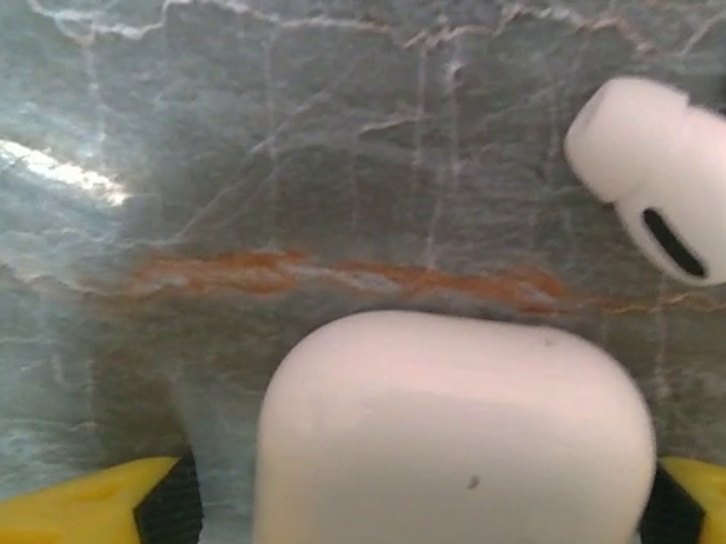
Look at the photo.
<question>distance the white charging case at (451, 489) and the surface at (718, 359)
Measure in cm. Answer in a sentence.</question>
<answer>The distance from the white charging case at (451, 489) to the surface at (718, 359) is 3.8cm.</answer>
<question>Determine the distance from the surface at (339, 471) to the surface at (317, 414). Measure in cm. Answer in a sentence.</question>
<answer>A straight line from the surface at (339, 471) to the surface at (317, 414) would be 0.7cm long.</answer>
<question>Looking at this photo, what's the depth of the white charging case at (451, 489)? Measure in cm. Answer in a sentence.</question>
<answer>The white charging case at (451, 489) is at a depth of 7.2cm.</answer>
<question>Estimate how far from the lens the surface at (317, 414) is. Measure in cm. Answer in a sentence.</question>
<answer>The surface at (317, 414) sits 7.2cm from the camera.</answer>
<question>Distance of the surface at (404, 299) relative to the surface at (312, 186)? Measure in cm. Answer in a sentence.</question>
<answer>The surface at (404, 299) lies at a distance from the surface at (312, 186) of about 1.8cm.</answer>
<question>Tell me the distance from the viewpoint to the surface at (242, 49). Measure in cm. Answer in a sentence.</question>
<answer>Relative to the camera, the surface at (242, 49) sits at a depth of 6.8cm.</answer>
